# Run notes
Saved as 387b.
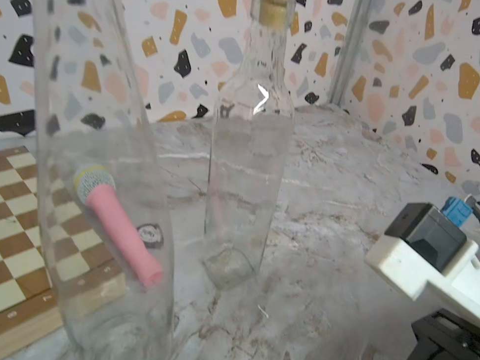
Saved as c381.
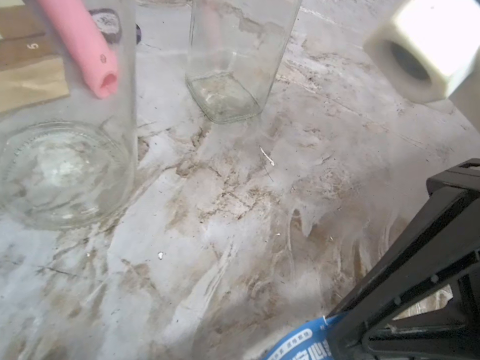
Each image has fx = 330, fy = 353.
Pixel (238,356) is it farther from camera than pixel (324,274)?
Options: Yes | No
No
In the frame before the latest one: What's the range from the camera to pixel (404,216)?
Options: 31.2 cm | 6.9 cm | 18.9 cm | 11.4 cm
18.9 cm
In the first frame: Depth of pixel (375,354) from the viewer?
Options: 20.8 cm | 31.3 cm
31.3 cm
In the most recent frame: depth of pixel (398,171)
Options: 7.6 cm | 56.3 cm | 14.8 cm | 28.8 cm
28.8 cm
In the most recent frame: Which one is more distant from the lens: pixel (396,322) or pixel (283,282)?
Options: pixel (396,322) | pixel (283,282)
pixel (283,282)
